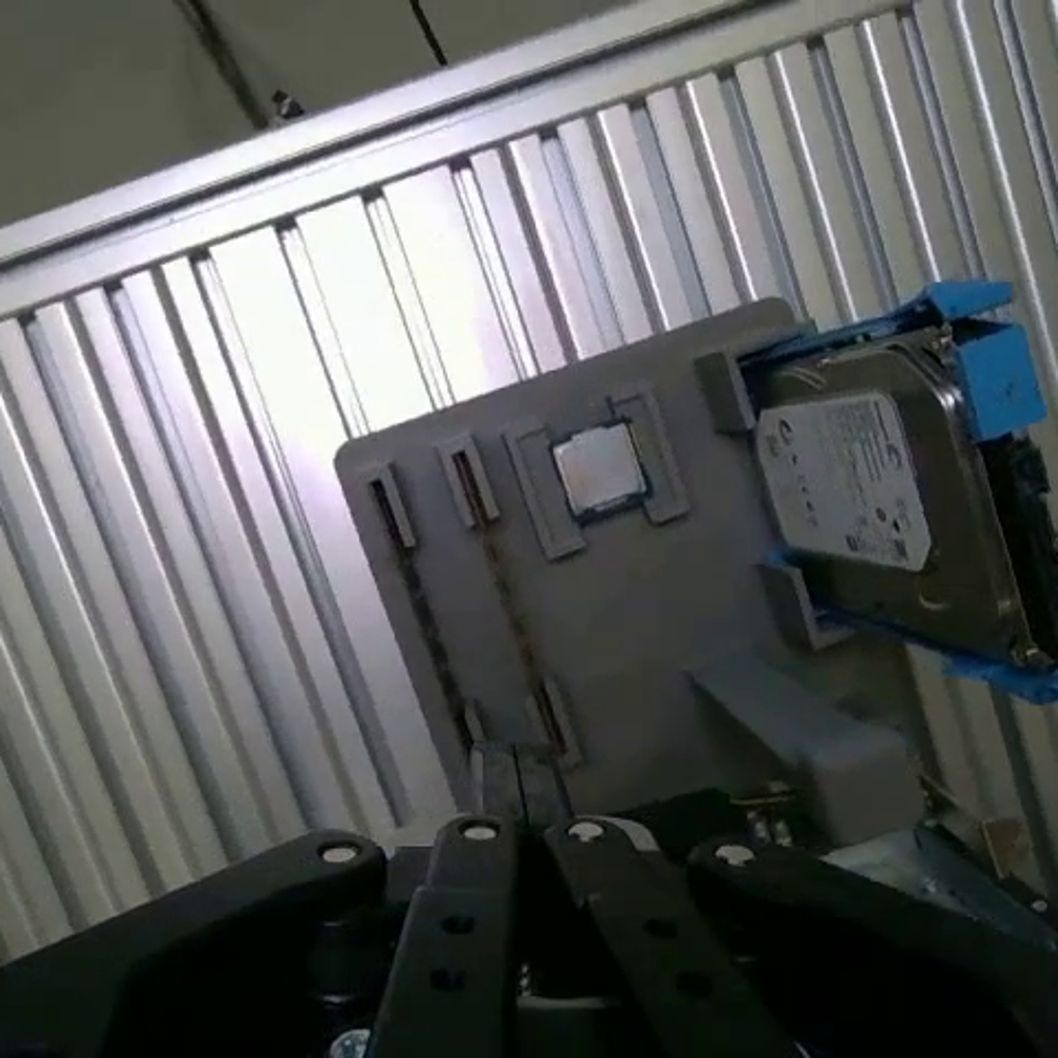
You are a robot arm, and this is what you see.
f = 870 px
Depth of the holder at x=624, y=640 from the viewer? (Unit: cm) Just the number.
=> 37.9
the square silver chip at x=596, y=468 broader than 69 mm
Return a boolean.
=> false
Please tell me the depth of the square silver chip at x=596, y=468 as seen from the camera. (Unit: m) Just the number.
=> 0.360
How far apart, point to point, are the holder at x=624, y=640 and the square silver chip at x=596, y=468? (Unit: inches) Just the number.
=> 3.0
